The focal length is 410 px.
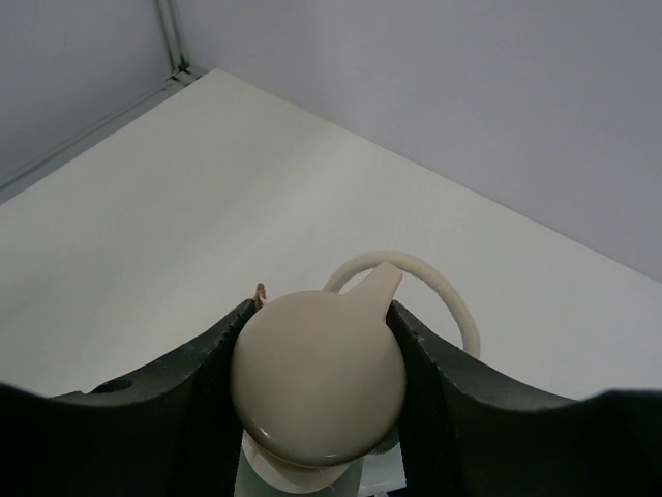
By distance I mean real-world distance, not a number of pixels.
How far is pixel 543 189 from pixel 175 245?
1.611ft

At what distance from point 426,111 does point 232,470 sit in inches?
21.50

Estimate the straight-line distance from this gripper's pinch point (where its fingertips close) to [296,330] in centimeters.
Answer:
4.1

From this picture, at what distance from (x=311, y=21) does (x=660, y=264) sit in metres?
0.573

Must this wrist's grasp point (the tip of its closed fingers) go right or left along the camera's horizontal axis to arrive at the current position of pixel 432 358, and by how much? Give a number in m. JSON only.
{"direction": "right", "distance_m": 0.027}

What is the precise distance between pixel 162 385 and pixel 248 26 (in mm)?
681

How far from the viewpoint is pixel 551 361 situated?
466 mm

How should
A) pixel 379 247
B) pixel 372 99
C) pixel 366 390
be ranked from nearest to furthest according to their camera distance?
pixel 366 390 < pixel 379 247 < pixel 372 99

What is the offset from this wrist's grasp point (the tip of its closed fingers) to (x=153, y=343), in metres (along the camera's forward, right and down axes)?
(0.287, -0.188, 0.078)

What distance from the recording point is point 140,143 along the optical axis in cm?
60.7

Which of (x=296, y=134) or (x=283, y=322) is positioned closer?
(x=283, y=322)

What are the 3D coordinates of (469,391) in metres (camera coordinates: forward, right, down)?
(0.072, 0.025, 0.025)

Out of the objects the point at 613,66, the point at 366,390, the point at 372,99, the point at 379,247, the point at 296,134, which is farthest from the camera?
the point at 296,134

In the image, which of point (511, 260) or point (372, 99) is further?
point (372, 99)

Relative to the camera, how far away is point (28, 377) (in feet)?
1.324

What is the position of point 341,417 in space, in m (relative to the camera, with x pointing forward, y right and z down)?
(0.096, 0.003, 0.039)

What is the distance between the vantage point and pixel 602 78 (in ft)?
1.370

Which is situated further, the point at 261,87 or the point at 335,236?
the point at 261,87

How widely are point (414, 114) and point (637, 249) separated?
348 mm

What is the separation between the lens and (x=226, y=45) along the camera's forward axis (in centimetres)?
68.7

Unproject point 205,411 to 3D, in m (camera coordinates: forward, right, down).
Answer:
(0.081, -0.025, 0.032)

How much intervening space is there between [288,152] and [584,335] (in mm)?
473

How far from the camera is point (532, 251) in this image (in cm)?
55.5

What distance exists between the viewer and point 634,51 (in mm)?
389

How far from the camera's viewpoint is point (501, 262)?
1.773 ft

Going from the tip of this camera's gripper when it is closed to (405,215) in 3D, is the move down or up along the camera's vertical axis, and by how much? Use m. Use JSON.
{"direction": "up", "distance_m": 0.071}

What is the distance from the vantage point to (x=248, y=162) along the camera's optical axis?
60.5 centimetres
